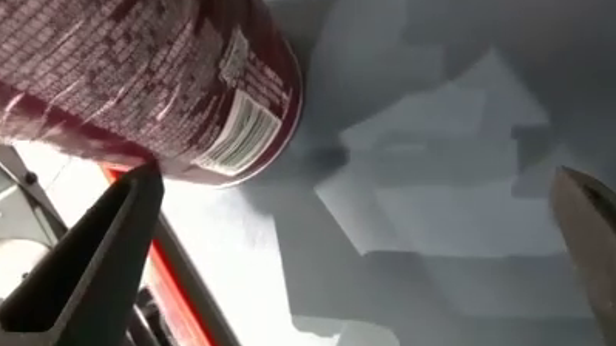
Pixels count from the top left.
Let me know the depth of the spot at pixel (76,317). Tell me briefly.
About 7.7 centimetres from the camera.

please estimate depth for the spot at pixel (209,215)
Tell me briefly.
20.1 centimetres, roughly.

In this picture, how far from the camera is the spot at pixel (482,138)? Tell me briefly.
17.9 centimetres or so.

